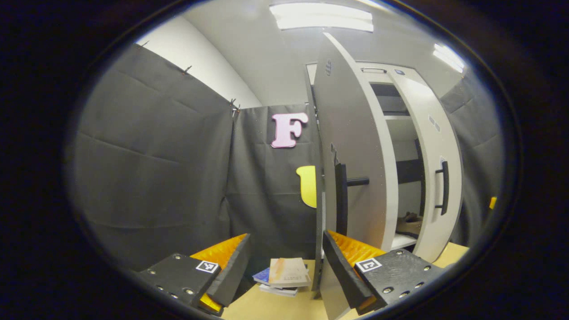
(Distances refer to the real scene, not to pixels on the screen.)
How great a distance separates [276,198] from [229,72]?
7.549 ft

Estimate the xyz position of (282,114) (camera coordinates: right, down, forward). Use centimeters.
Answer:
(-1.7, -43.8, 118.1)

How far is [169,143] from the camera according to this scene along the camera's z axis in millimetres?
610

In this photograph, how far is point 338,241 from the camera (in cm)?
11.2

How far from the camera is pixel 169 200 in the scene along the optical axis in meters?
0.555

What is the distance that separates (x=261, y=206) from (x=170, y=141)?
0.765m

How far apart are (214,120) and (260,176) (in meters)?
0.609

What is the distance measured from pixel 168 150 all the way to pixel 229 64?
2209 mm

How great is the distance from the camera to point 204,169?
2.753 ft

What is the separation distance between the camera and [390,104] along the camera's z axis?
52.9cm

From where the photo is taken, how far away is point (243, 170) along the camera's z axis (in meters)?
1.051

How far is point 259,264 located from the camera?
81.9cm

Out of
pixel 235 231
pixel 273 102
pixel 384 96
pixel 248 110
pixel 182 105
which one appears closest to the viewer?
pixel 384 96

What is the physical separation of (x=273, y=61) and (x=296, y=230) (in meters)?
2.683

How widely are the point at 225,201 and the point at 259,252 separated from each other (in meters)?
0.515

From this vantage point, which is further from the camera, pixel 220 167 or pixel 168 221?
pixel 220 167

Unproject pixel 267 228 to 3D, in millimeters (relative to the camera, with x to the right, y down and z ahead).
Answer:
(-120, 551, 906)

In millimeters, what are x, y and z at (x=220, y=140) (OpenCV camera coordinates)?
(-494, -170, 1026)

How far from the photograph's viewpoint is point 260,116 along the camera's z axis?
3.861 ft

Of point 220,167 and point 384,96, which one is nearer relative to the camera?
point 384,96

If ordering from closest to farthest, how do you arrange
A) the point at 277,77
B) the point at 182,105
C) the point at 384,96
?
the point at 384,96 < the point at 182,105 < the point at 277,77

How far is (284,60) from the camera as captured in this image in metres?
1.903
